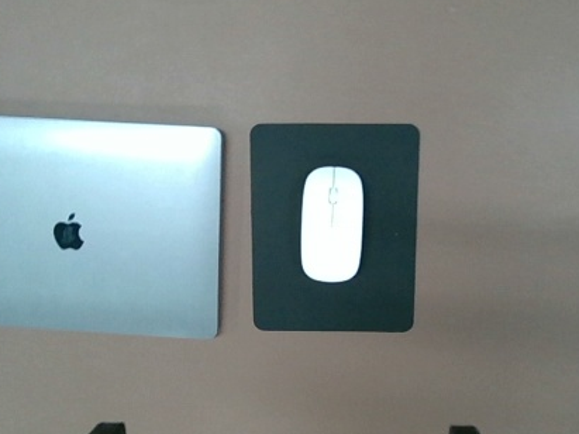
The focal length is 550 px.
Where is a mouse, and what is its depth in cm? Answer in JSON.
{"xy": [334, 188], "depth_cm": 52.3}
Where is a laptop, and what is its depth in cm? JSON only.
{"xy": [61, 223], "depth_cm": 54.1}
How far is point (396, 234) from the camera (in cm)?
54.5
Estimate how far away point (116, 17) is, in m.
0.513
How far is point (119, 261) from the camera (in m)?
0.547
